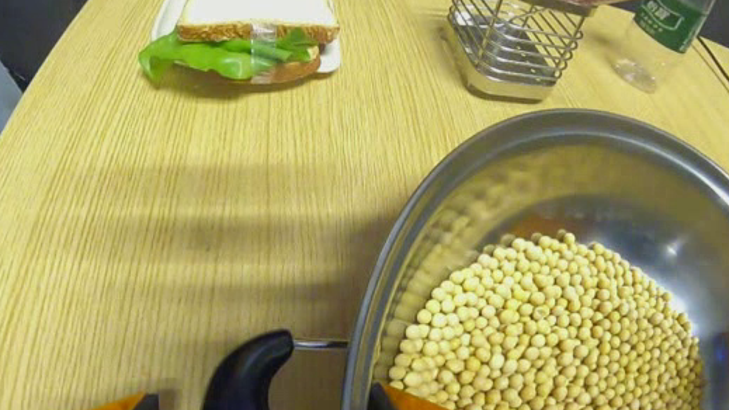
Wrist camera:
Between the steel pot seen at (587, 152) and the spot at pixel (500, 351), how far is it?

About 11.3 centimeters, straight-line.

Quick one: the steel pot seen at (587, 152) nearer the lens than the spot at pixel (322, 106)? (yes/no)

Yes.

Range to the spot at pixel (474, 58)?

Maybe 30.7 centimeters.

